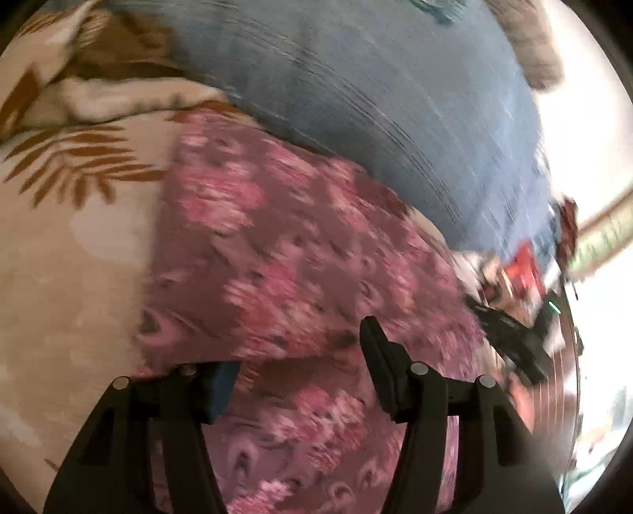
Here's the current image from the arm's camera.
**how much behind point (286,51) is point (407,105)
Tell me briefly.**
Looks like 6.5 cm.

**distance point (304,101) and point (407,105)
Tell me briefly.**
It's about 13.9 cm.

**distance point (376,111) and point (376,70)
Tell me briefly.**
Roughly 5.6 cm.

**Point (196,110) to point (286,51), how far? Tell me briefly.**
I get 11.5 cm.

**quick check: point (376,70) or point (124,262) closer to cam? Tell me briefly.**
Point (124,262) is closest.

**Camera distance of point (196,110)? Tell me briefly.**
I'd say 19.6 cm.

